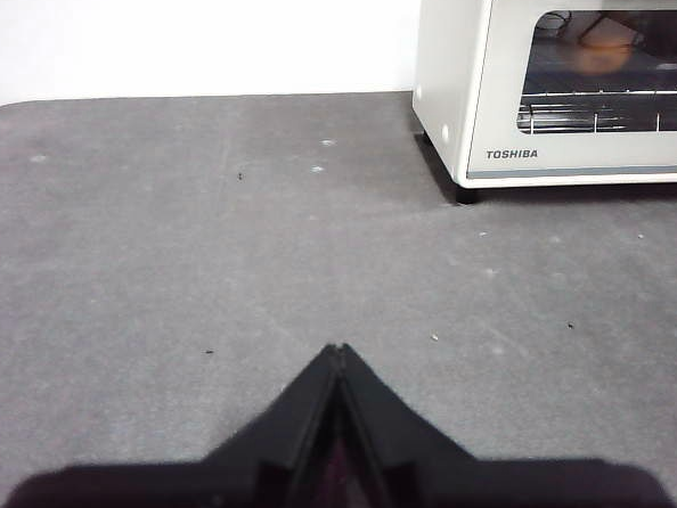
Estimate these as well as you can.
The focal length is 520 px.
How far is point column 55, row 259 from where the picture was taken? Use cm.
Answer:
38.2 centimetres
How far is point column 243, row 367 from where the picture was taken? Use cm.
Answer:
29.1 centimetres
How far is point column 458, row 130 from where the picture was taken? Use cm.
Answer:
41.3 centimetres
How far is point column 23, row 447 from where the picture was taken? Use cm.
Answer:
24.8 centimetres
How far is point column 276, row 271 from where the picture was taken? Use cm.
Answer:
36.9 centimetres
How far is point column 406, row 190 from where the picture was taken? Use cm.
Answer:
47.9 centimetres
